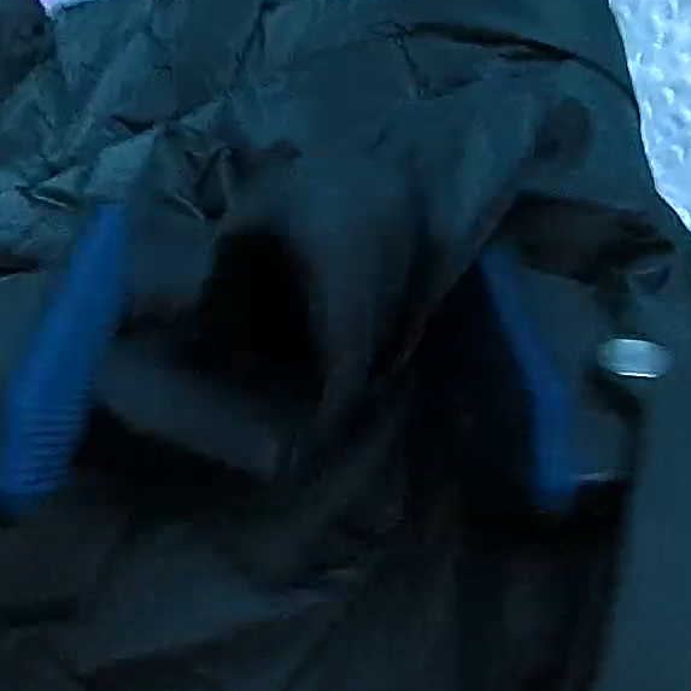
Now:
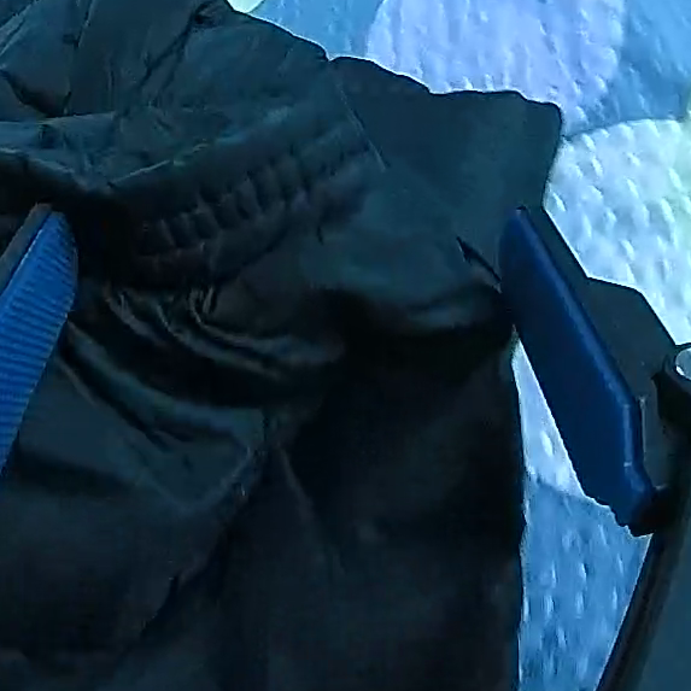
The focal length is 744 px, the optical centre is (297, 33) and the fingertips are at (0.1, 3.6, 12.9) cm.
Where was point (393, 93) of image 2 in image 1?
out of view
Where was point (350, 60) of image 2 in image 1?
out of view
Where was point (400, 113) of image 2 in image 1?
out of view
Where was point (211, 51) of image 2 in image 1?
[287, 22]
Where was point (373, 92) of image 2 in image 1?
out of view
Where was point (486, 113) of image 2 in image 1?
out of view
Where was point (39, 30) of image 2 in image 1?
[131, 76]
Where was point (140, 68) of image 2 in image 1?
[232, 62]
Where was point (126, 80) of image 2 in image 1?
[223, 76]
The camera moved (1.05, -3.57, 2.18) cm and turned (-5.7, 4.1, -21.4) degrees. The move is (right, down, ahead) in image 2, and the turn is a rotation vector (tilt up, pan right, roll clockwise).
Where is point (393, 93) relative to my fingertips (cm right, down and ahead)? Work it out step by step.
In image 1: out of view, so can't triangulate
Depth ≈ 17.9 cm
Right of the camera = (x − centre x) × depth / focal length = (393 − 297) × 17.9 / 744 = 2.3 cm
Down from the camera = (y − centre y) × depth / focal length = (93 − 33) × 17.9 / 744 = 1.4 cm
Offset = (right, down, depth) − fingertips = (2.3, 1.4, 17.9) − (0.1, 3.6, 12.9) = (2.2, -2.2, 5.0) cm
Between the fingers? no
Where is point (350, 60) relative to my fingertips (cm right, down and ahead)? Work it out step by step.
In image 1: out of view, so can't triangulate
Depth ≈ 20.2 cm
Right of the camera = (x − centre x) × depth / focal length = (350 − 297) × 20.2 / 744 = 1.4 cm
Down from the camera = (y − centre y) × depth / focal length = (60 − 33) × 20.2 / 744 = 0.7 cm
Offset = (right, down, depth) − fingertips = (1.4, 0.7, 20.2) − (0.1, 3.6, 12.9) = (1.3, -2.9, 7.3) cm
Between the fingers? no
